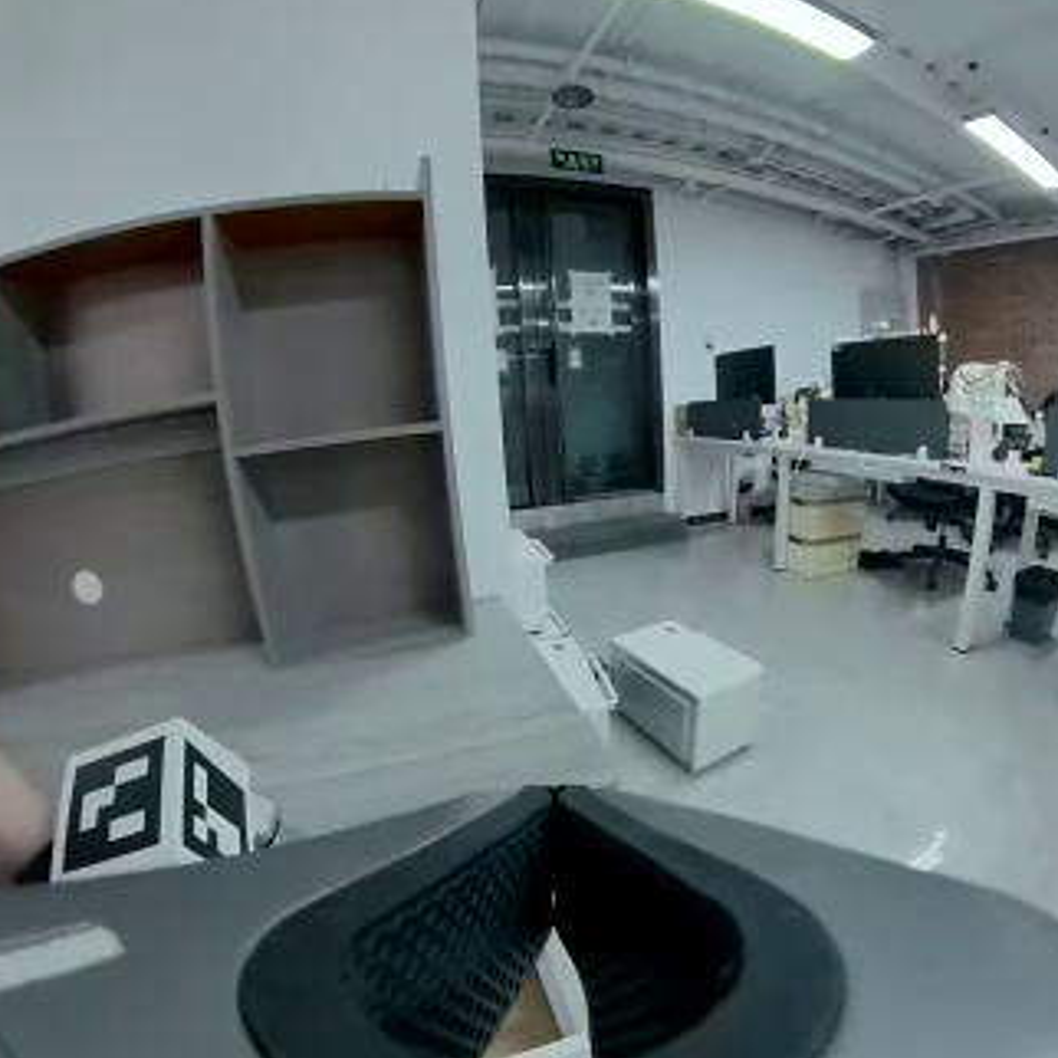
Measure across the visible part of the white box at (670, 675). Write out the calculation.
Actual size ≈ 49.4 cm
Opposite edges: (623, 636), (752, 742)
Size in the image = √((752 − 623)² + (742 − 636)²) = 167 px
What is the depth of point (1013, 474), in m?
1.425
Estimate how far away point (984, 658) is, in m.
1.628
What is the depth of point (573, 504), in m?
3.540
